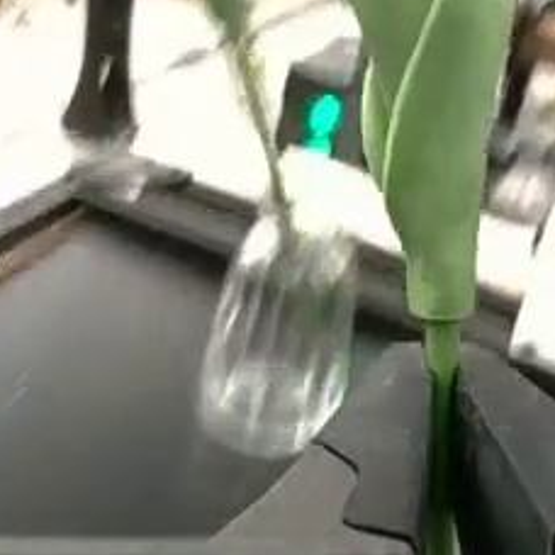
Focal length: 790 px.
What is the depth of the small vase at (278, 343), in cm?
35.6
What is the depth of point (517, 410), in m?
0.082
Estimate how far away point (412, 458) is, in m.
0.072
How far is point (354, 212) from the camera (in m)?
0.550
